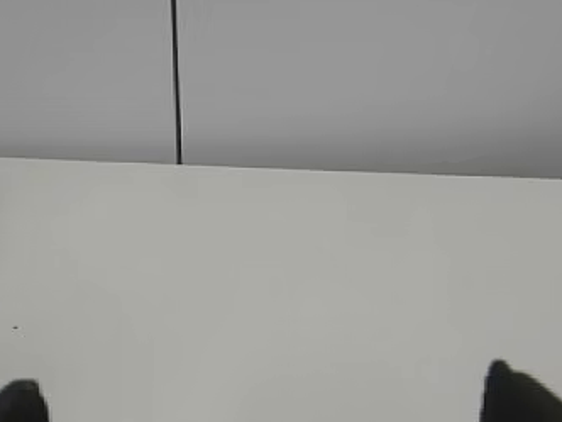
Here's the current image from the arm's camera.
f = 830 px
Prompt: Compare the spot at 261,395 with the spot at 236,122: which one is closer to the camera?
Response: spot at 261,395

Prompt: What is the depth value of the spot at 205,226, in centimeters? No need to be exact.
Response: 62

Prompt: Is the distance from the camera to the spot at 197,366 smaller than the distance from the camera to the spot at 488,53? (yes/no)
Response: yes

Prompt: What is the distance between the camera and the spot at 231,146, in centimeters? No need to be exact.
Response: 71

Prompt: Say the depth of the spot at 156,14. In centimeters, please. No need to be exact.
Response: 64

Prompt: Could you tell me how far apart the spot at 205,226 and the spot at 231,146 really are, in centimeters? No need to be exact.
Response: 11

